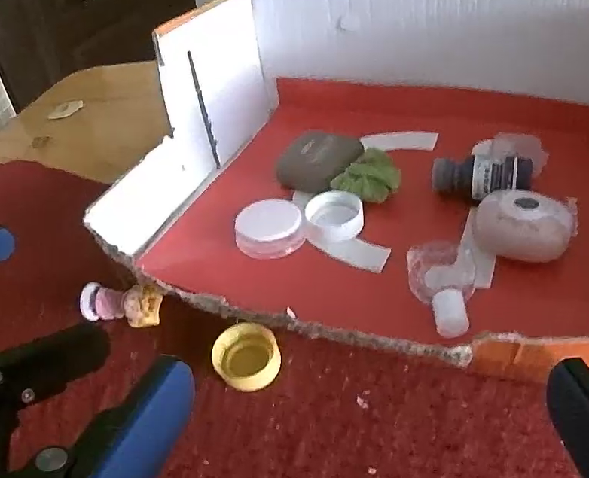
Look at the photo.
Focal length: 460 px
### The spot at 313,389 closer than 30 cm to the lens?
yes

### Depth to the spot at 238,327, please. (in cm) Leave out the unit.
21.4

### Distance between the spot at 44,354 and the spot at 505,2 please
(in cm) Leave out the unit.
31.1

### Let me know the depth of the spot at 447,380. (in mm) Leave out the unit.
185

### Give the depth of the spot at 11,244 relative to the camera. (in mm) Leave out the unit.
210

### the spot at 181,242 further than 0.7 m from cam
no

